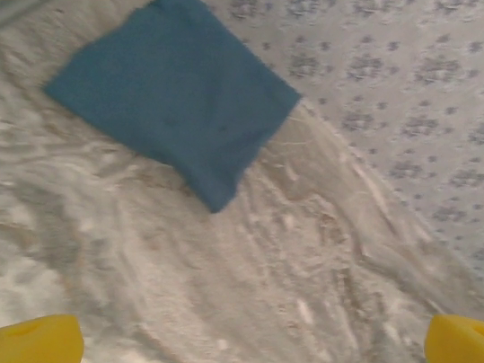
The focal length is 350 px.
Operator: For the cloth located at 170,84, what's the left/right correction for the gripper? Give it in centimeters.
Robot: Best guess: 8.9 centimeters to the left.
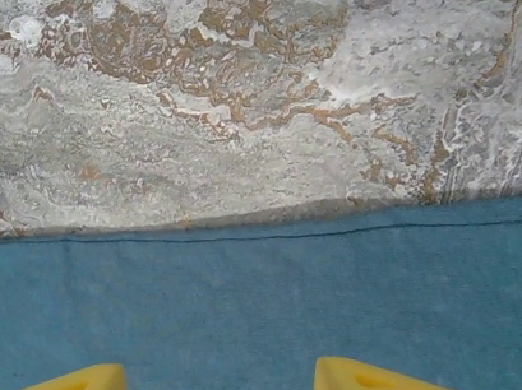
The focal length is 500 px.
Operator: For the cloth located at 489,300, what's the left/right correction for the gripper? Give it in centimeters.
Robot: Best guess: 8.2 centimeters to the right.
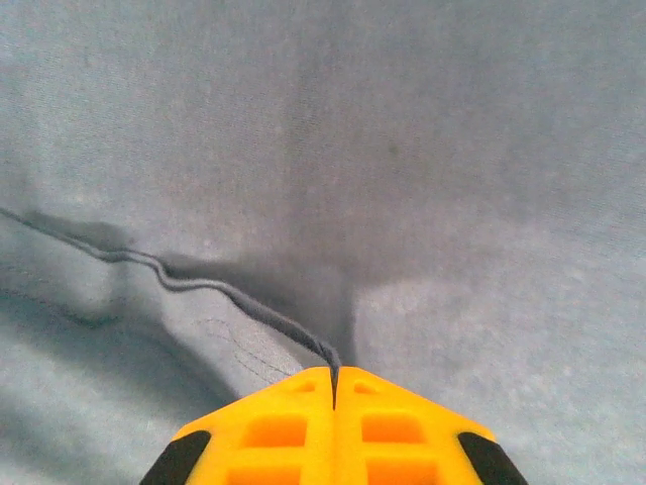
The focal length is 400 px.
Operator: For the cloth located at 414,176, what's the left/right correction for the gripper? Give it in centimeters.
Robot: Best guess: 2.2 centimeters to the right.
